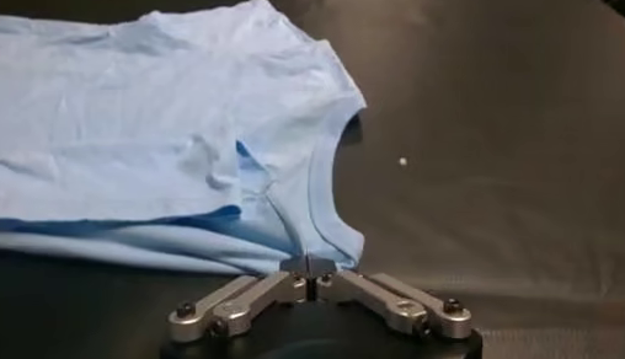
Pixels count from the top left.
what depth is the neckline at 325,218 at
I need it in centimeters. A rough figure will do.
about 26 cm

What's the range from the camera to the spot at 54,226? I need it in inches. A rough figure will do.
about 9 in

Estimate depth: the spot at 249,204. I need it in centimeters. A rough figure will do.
about 26 cm

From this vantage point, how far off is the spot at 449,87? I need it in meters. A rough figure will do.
about 0.39 m

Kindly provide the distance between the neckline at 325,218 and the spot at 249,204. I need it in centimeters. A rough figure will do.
about 5 cm

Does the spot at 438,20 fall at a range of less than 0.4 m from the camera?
no

